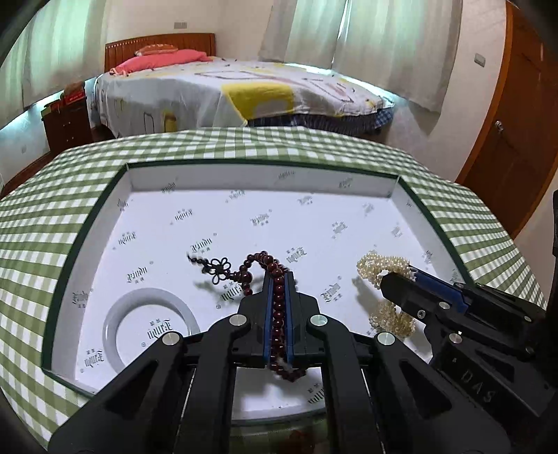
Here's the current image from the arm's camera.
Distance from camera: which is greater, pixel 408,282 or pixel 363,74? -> Pixel 363,74.
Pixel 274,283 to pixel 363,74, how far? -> Approx. 1.660m.
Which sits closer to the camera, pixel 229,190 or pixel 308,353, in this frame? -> Pixel 308,353.
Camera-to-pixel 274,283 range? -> Approx. 0.112m.
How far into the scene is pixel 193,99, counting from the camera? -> Approx. 0.399m.
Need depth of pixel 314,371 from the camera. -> Approx. 0.108m.
